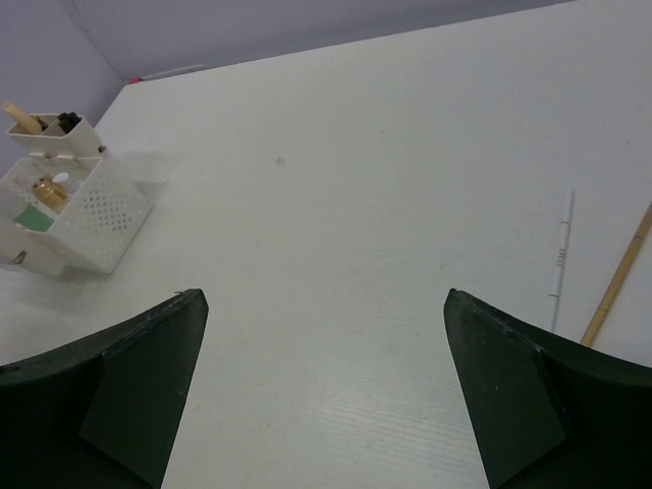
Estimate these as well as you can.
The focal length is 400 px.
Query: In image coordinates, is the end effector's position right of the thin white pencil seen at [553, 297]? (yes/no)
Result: No.
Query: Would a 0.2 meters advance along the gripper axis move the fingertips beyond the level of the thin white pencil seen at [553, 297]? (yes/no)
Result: Yes.
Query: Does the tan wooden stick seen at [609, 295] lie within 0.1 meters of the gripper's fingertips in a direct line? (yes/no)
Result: No.
